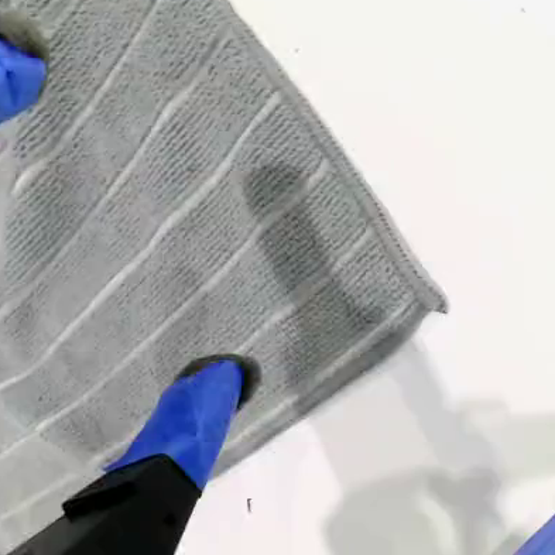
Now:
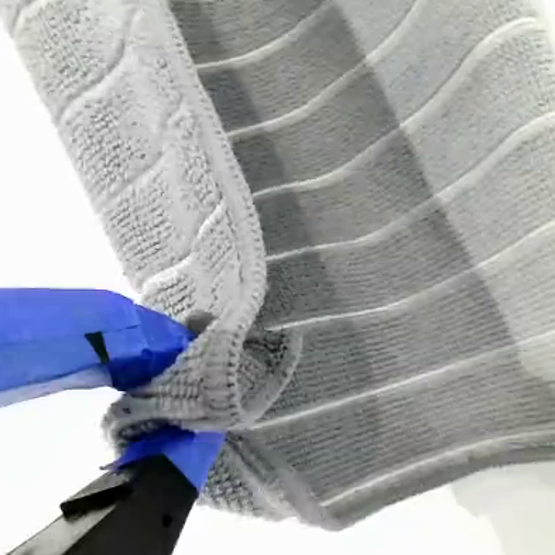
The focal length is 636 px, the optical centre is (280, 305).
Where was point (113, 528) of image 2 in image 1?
on the gripper
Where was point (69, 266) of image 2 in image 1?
out of view
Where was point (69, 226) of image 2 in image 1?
out of view
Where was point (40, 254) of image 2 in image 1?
out of view
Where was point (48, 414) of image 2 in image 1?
out of view
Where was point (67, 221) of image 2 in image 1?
out of view
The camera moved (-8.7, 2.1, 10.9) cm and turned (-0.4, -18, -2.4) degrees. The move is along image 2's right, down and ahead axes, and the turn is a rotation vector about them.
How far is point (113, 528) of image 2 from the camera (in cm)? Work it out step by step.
Same point in image 1: it moves with the camera, so can't triangulate
Depth ≈ 9.0 cm
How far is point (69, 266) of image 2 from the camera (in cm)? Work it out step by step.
Same point in image 1: out of view, so can't triangulate
Depth ≈ 45.3 cm
